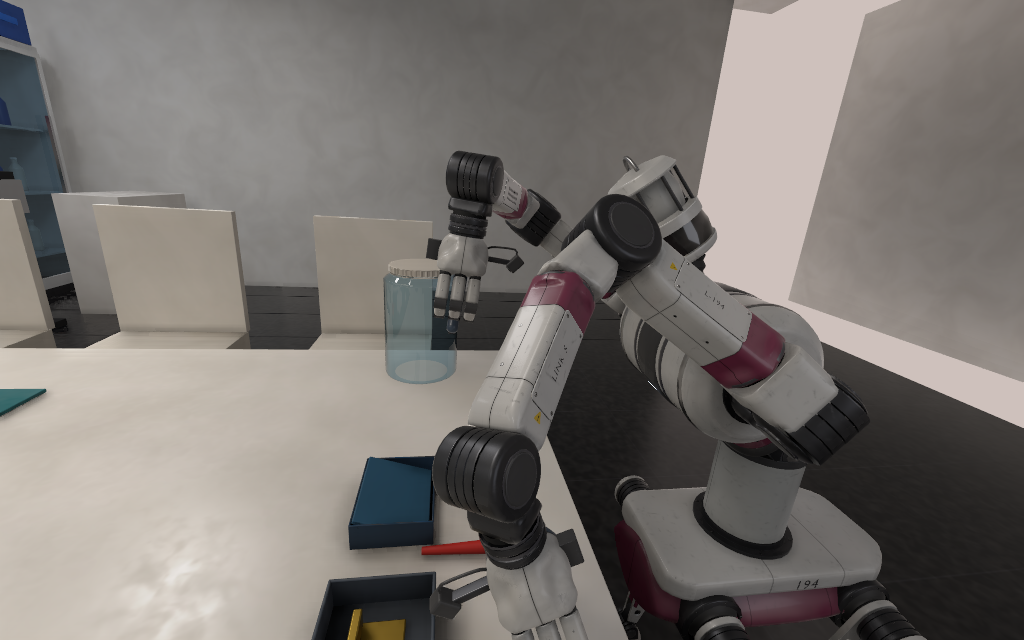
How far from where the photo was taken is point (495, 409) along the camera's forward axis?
37.3 centimetres

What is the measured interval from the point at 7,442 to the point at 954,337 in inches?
228.42

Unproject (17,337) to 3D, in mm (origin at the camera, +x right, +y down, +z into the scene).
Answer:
(-2056, 73, 1769)

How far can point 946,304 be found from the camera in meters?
3.93

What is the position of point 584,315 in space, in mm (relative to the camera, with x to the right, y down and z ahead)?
(78, -5, 455)

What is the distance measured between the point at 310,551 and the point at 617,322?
12.864 ft

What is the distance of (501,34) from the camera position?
4279mm

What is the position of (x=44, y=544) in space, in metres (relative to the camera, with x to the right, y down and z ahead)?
(-0.599, 0.288, 0.545)

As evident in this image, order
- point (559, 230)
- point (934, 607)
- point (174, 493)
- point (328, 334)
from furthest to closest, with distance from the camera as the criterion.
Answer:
point (328, 334), point (934, 607), point (559, 230), point (174, 493)

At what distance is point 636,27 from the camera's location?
444.0 cm

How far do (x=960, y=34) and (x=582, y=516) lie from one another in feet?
18.07

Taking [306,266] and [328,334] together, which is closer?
[328,334]

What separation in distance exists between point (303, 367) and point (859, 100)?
6.34 meters

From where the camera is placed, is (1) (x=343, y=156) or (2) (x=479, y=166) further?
(1) (x=343, y=156)

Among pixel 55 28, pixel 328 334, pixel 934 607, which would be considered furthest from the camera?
pixel 55 28

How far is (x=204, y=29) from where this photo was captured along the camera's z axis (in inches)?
154.16

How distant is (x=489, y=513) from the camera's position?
1.084 ft

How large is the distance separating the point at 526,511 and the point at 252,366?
97.9 cm

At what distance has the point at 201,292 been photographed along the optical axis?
1904 mm

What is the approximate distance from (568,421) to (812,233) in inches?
192.06

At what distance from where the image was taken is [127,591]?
0.49m

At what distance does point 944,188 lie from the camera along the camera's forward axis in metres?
3.96

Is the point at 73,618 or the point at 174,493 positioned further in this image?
the point at 174,493
